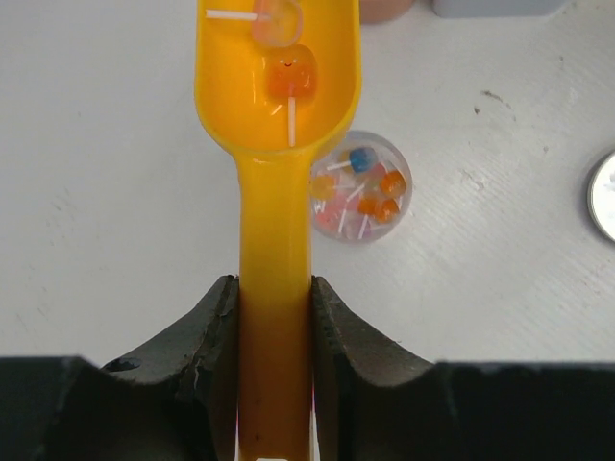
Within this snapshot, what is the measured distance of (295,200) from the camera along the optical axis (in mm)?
128

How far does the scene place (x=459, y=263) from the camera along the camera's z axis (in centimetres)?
34.8

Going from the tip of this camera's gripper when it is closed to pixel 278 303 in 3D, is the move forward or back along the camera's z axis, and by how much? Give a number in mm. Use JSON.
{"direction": "back", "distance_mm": 28}

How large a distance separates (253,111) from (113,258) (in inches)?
12.59

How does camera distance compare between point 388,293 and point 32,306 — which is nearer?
point 388,293

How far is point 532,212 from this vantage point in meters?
0.340

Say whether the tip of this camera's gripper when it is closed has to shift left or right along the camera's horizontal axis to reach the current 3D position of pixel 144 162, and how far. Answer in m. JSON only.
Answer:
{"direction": "left", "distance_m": 0.150}

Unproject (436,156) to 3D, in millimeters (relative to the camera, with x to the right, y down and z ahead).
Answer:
(107, -62, 354)

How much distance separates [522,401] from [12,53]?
567 mm

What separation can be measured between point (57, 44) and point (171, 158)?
0.616 feet

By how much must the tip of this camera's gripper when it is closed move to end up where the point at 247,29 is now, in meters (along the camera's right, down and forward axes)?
(-0.012, -0.096, 0.009)

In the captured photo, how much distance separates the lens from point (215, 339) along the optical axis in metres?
0.087

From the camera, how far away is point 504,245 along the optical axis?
13.49 inches

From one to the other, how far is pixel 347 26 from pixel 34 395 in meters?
0.147

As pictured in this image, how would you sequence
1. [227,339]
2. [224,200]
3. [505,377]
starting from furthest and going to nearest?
1. [224,200]
2. [227,339]
3. [505,377]

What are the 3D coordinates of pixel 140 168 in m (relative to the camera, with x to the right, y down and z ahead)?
(-0.165, -0.061, 0.403)

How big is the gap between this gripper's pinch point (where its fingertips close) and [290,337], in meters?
0.032

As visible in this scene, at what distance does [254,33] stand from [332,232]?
22.3 cm

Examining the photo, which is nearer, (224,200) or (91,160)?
(224,200)

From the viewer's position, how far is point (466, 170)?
0.349 m

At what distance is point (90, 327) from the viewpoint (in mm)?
410

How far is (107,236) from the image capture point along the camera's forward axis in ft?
1.341

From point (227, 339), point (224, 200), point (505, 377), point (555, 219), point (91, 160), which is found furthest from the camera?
point (91, 160)

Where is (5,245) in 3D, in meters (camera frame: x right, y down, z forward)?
(-0.330, 0.016, 0.432)

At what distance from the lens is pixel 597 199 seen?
32.8cm

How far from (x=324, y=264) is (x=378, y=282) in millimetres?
49
